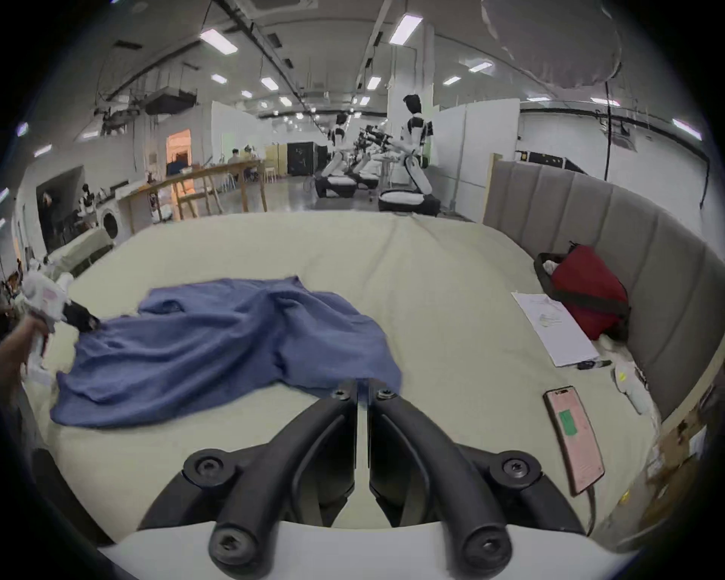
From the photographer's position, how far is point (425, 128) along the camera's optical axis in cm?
173.5

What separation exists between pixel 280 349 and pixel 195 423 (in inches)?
5.67

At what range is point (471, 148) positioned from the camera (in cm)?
225.3

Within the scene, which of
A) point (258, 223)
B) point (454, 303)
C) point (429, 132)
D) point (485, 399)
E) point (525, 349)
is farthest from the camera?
point (429, 132)

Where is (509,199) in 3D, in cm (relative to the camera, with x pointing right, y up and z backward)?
(61.3, 38.0, -70.8)

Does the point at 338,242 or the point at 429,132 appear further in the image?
the point at 429,132

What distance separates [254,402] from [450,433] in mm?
219

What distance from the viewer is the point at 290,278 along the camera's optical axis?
394mm

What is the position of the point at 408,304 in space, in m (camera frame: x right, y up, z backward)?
(0.081, -0.025, -0.370)

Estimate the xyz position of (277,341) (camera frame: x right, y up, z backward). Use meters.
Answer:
(-0.110, -0.067, -0.259)

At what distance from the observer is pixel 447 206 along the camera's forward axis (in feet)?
10.01

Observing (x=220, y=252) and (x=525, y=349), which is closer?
(x=525, y=349)

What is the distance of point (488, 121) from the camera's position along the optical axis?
1.80 m

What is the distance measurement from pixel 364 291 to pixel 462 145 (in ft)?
10.56

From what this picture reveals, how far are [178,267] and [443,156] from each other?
12.109 ft

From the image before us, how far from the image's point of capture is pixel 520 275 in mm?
483

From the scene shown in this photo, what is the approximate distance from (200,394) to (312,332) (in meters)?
0.17

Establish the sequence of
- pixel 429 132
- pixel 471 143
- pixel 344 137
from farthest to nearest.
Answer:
pixel 344 137 > pixel 471 143 > pixel 429 132

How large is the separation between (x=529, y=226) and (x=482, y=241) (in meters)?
0.20

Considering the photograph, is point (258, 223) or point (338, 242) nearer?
point (338, 242)

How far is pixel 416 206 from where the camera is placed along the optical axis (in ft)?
7.08

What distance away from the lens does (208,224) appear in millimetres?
768

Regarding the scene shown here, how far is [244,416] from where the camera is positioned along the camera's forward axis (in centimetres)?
18.5
